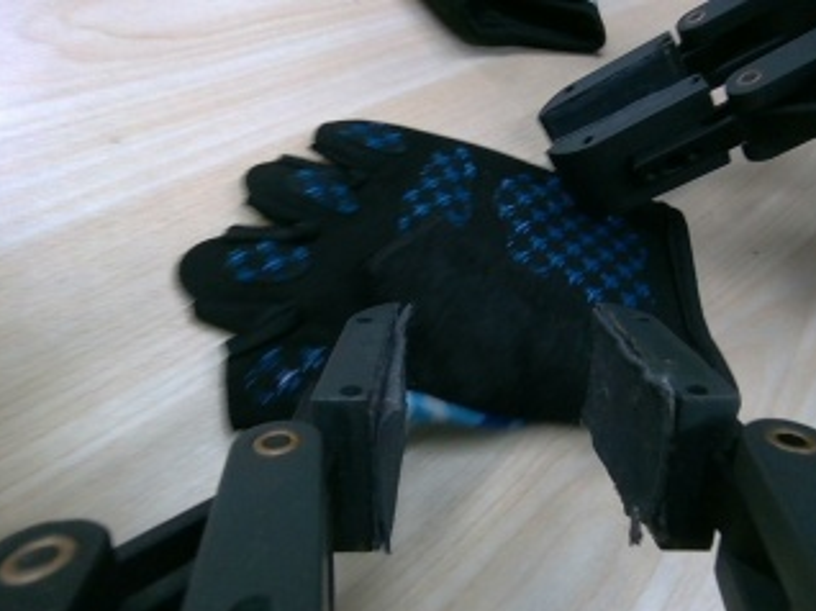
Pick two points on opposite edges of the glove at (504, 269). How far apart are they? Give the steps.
Actual size ~ 13.2 cm
Opposite edges: (180, 277), (691, 265)
Size in pixels = sqrt((691 - 180)**2 + (277 - 265)**2) = 511 px
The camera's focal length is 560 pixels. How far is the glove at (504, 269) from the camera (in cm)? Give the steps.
Distance = focal length * actual size / size in pixels = 560 * 13.2 / 511 = 14.5 cm
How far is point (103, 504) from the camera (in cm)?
10.0
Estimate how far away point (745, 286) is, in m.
0.167
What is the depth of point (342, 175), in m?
0.148
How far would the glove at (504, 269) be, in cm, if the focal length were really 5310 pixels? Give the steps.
Distance = focal length * actual size / size in pixels = 5310 * 13.2 / 511 = 137.2 cm
